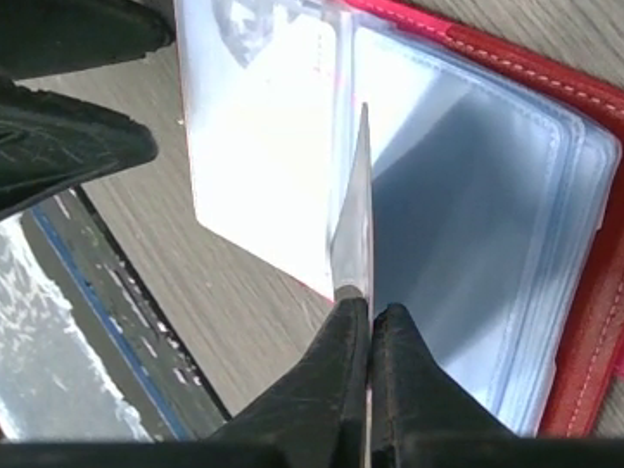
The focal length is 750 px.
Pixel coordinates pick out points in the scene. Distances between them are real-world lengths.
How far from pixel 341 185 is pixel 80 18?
0.340ft

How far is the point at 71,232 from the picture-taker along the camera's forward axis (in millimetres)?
405

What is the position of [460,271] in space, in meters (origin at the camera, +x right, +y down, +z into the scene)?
(0.035, 0.009, 0.170)

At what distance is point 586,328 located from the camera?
15.7 centimetres

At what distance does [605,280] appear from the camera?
5.88 inches

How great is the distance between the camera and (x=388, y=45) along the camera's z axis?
0.166m

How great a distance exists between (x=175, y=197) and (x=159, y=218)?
22mm

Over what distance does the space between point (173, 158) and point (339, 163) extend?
109 mm

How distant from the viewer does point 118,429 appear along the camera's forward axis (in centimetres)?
48.4

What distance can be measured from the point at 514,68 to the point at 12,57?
17.2cm

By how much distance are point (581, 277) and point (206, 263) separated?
17.8cm

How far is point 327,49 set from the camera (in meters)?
0.180

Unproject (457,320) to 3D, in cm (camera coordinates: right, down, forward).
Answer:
(3.5, 2.1, 17.6)

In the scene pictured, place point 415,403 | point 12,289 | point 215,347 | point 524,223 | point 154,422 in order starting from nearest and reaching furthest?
1. point 415,403
2. point 524,223
3. point 215,347
4. point 154,422
5. point 12,289

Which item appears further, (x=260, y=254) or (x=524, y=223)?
(x=260, y=254)

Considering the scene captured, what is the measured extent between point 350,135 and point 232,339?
150mm

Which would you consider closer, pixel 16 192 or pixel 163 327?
pixel 16 192

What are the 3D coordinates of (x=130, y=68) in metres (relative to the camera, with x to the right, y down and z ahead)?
(-0.066, -0.061, 0.280)

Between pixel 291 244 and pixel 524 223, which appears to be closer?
pixel 524 223

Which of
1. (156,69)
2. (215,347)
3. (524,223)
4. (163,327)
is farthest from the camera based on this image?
(163,327)

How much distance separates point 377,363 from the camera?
108mm

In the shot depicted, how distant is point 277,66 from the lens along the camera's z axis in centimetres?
19.5

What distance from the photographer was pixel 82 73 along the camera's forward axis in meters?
0.313
